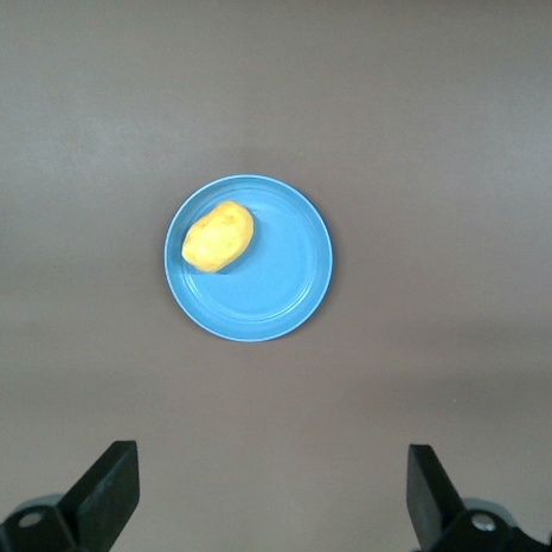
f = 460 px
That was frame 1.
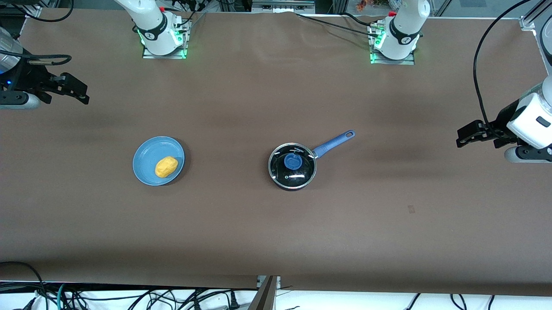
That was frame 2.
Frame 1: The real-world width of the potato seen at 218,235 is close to 6.0cm.
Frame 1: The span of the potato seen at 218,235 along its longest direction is 8.9cm.
